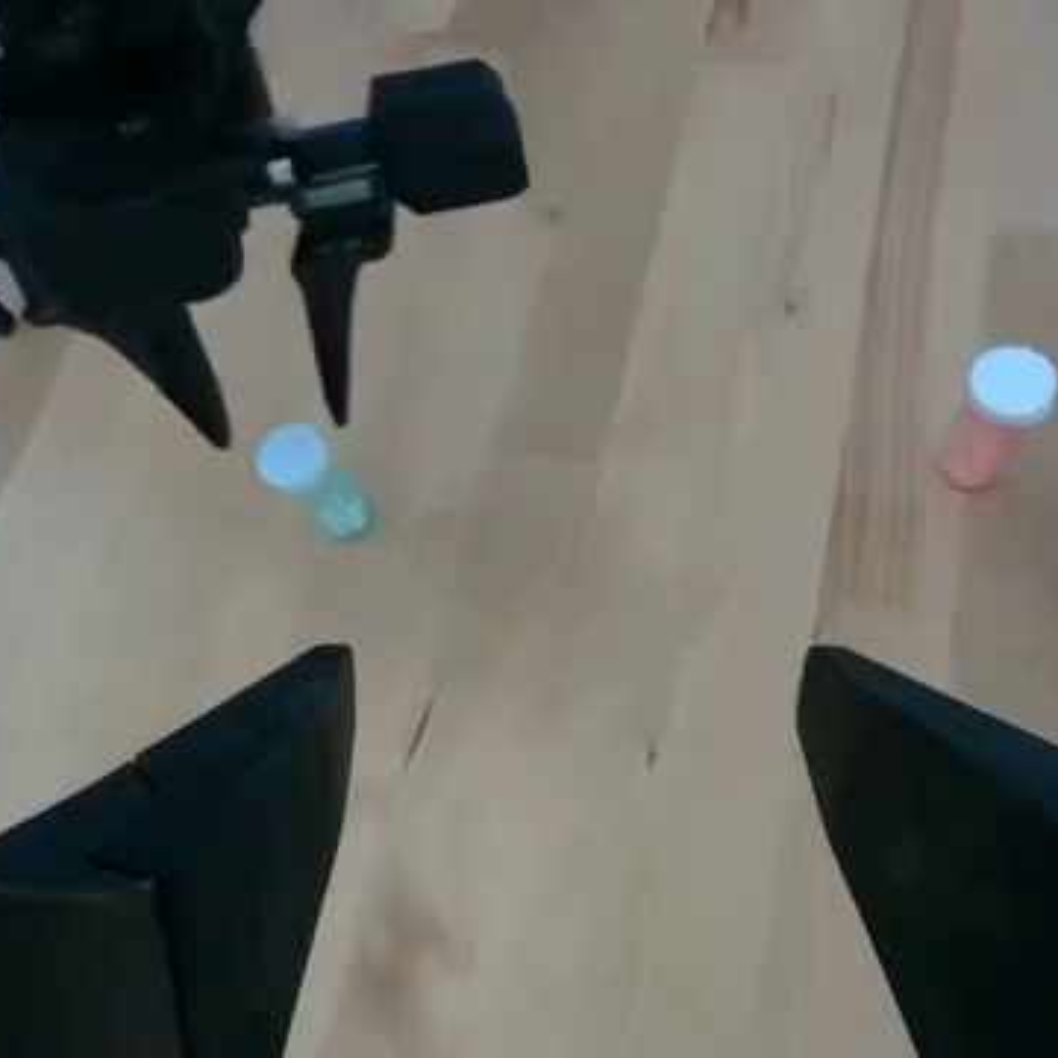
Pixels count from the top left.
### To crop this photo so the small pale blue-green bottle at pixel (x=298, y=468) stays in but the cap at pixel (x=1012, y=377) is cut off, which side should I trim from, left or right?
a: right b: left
a: right

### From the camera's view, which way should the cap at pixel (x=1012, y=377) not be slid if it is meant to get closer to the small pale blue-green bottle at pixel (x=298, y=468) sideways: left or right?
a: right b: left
a: right

